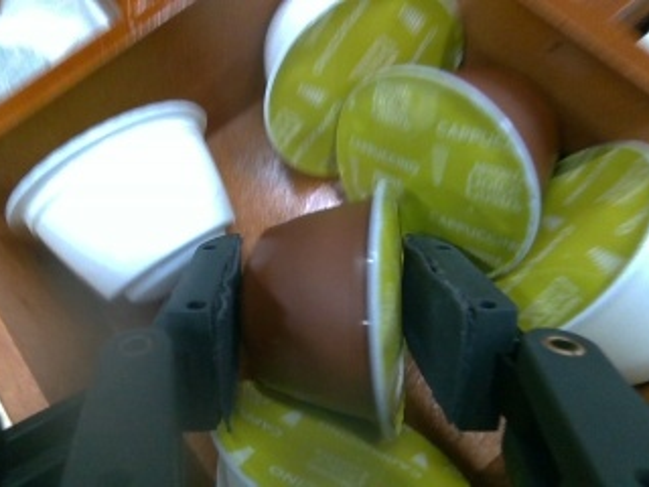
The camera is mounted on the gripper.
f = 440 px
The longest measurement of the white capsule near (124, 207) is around 1.8 inches.
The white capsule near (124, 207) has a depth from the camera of 3.6 inches.
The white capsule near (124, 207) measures 1.2 inches across.
